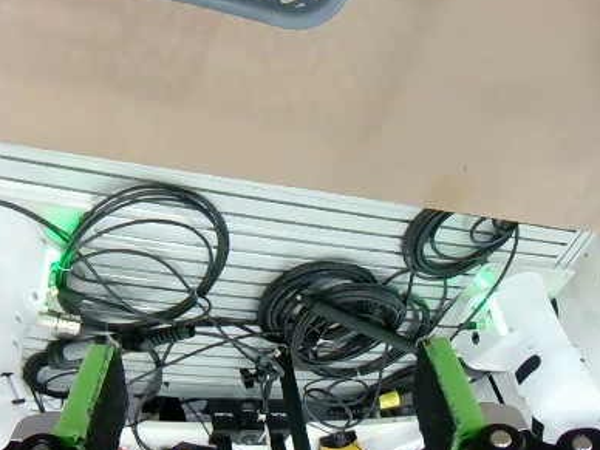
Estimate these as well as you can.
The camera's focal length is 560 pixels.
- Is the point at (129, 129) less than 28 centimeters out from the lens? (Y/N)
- N.
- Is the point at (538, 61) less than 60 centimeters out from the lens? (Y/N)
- Y.
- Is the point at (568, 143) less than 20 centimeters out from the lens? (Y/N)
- N.
